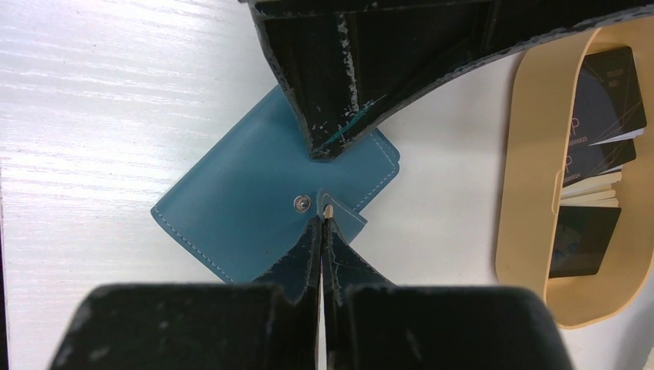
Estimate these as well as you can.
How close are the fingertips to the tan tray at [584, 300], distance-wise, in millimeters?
214 mm.
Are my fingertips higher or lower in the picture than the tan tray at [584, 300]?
Higher.
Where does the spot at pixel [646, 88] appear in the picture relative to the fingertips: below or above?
Above.
